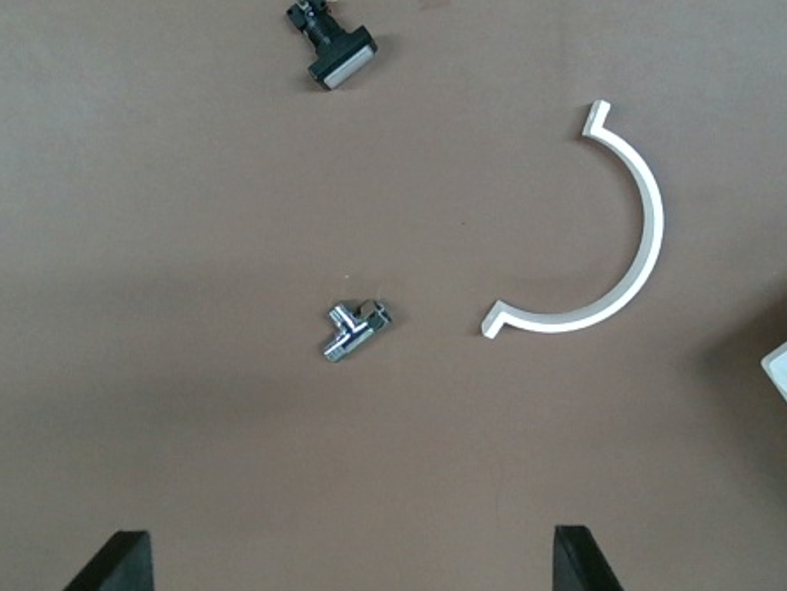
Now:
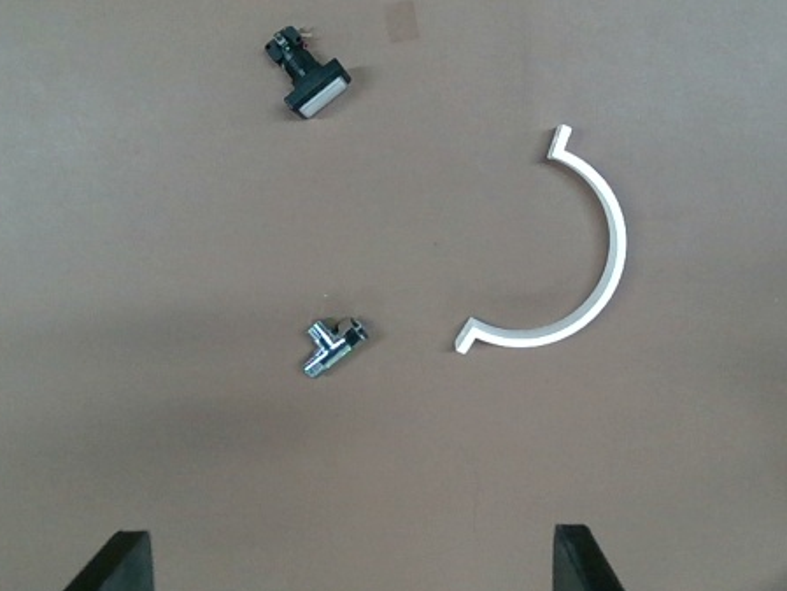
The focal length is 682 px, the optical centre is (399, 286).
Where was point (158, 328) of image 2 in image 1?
[170, 309]
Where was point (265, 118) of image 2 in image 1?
[286, 88]
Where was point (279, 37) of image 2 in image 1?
[302, 2]
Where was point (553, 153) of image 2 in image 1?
[589, 130]
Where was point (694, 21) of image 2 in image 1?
out of view
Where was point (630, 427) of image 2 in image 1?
[658, 414]
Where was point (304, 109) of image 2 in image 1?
[328, 80]
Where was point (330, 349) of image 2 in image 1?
[352, 333]
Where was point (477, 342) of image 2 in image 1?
[505, 327]
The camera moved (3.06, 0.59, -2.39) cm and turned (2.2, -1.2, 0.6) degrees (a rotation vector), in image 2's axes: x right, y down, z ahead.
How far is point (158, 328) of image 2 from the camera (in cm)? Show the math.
Match in image 1: (170, 309)
Lens distortion: small
With the camera's turn undone = (170, 309) rotated by (-2.2, 1.2, -0.6) degrees = (186, 337)
Shift in x = 186 - 158 = 28 px
Pixels from centre = 186 - 399 = -213 px
Depth = (focal length * move right - pixels from centre * move ahead) / shift = (682 * 3.06 - (-213) * (-2.39)) / 28 = (2086.92 - 509.07) / 28 = 1577.85 / 28 = 56.4 cm
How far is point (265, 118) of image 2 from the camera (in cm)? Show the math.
Match in image 1: (286, 88)
Lens distortion: small
With the camera's turn undone = (286, 88) rotated by (-2.2, 1.2, -0.6) degrees = (300, 118)
Shift in x = 300 - 265 = 35 px
Pixels from centre = 300 - 399 = -99 px
Depth = (focal length * move right - pixels from centre * move ahead) / shift = (682 * 3.06 - (-99) * (-2.39)) / 35 = (2086.92 - 236.61) / 35 = 1850.31 / 35 = 52.9 cm
